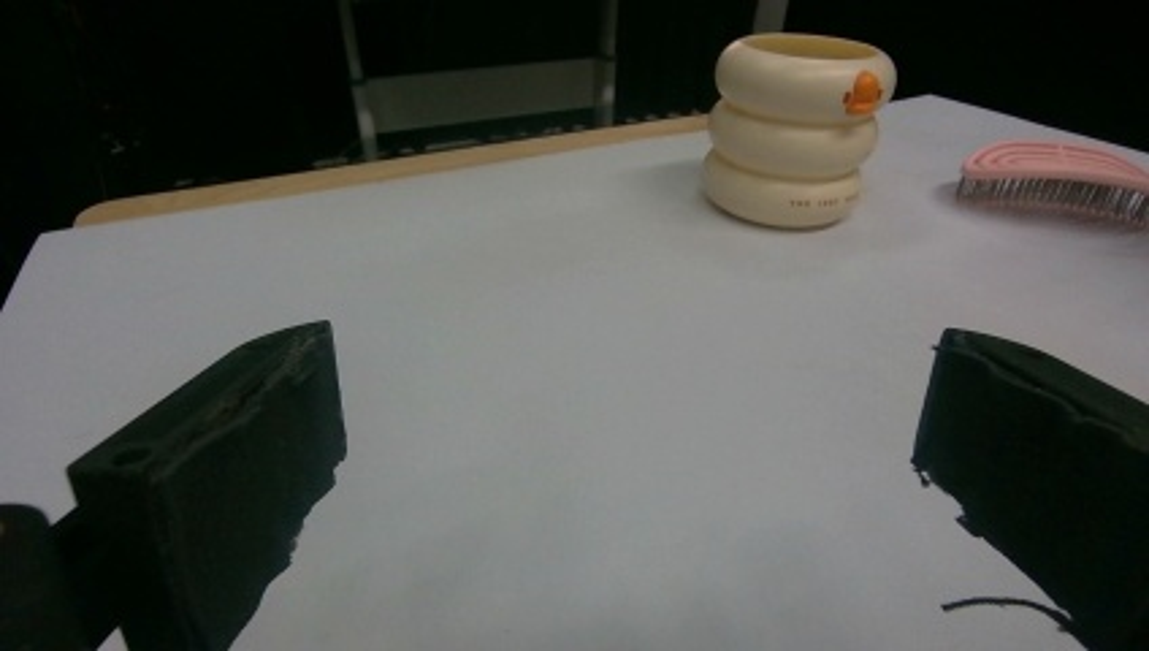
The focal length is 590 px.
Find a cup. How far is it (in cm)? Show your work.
Position in the image: (798, 128)
Edge pixels: (708, 117), (877, 143)
Size in the image = sqrt((877 - 708)^2 + (143 - 117)^2) = 171 px
Physical size ≈ 10.0 cm
Distance from the camera = focal length * physical size / size in the image = 590 * 10.0 / 171 = 34.5 cm
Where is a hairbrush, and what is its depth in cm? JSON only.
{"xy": [1058, 174], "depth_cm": 37.6}
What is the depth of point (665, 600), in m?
0.172
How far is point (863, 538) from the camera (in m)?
0.190
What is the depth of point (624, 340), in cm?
27.4
